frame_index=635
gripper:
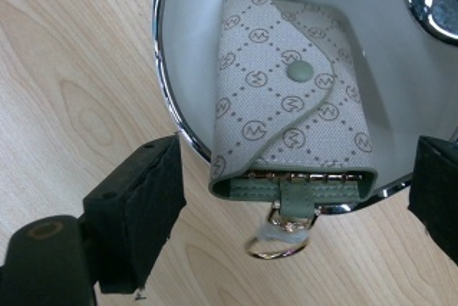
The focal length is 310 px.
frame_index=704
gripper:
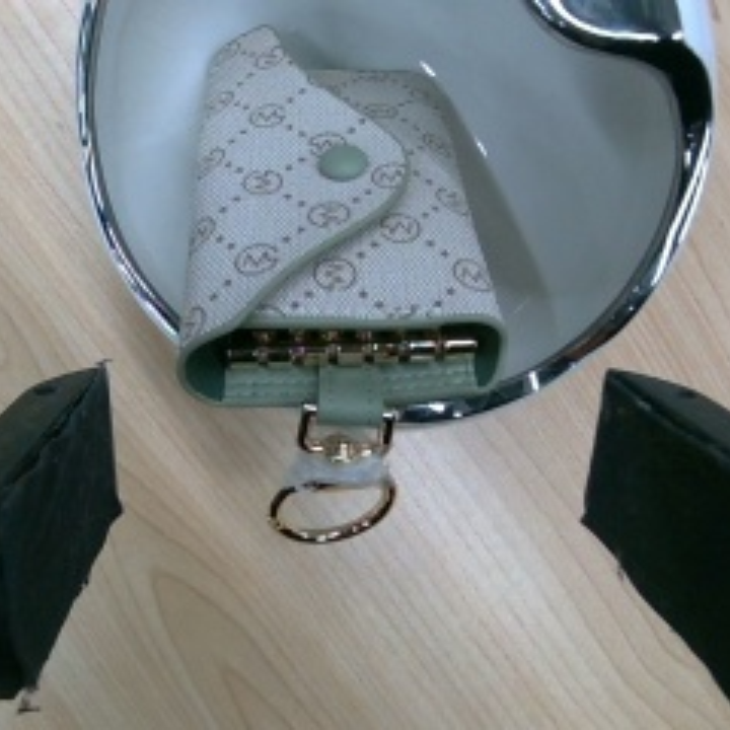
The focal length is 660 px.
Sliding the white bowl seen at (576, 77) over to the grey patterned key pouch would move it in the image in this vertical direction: down.
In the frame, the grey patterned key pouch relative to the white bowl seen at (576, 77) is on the left.
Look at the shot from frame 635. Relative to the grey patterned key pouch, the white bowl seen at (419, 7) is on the right in the image.
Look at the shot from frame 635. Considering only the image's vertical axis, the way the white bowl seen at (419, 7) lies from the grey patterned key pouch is up.
